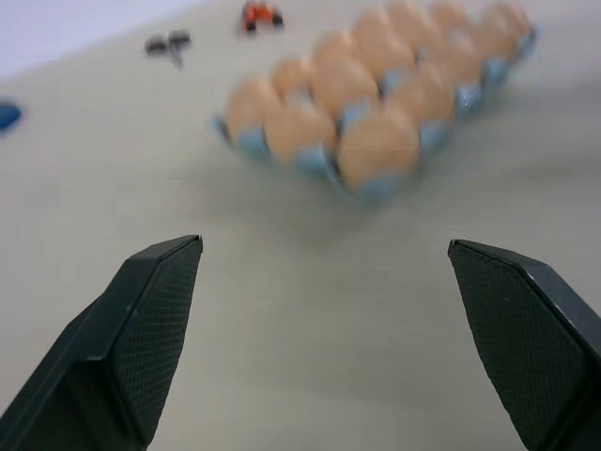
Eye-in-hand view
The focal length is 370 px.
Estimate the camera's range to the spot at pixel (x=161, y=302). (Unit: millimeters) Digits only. 73
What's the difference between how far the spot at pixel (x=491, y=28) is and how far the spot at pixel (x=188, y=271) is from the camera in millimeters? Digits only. 158
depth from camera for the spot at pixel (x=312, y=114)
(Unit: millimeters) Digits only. 203
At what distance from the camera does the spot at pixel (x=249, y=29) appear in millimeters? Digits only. 501
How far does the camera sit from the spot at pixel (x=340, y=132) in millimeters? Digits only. 210
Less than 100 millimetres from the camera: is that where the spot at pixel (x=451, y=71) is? No
